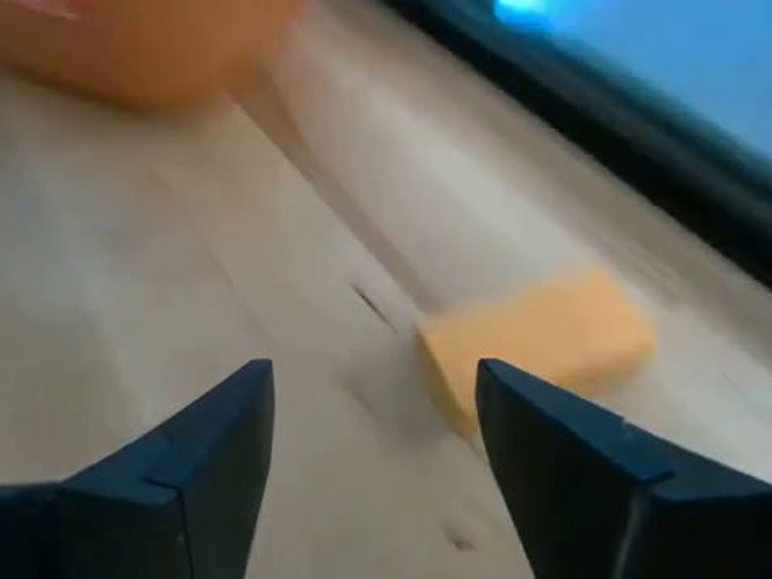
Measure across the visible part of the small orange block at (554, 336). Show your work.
Physical span ≈ 6.3 cm
Opposite edges: (434, 383), (637, 305)
Span in the image = √((637 - 434)² + (383 - 305)²) = 217 px
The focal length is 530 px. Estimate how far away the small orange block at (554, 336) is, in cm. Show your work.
Depth = focal length × physical span / span in the image = 530 × 6.3 / 217 = 15.4 cm
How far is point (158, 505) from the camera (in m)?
0.05
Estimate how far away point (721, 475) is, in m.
0.06
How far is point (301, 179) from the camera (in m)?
0.20
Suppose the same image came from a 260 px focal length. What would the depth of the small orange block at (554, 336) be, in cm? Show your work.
Depth = focal length × physical span / span in the image = 260 × 6.3 / 217 = 7.5 cm
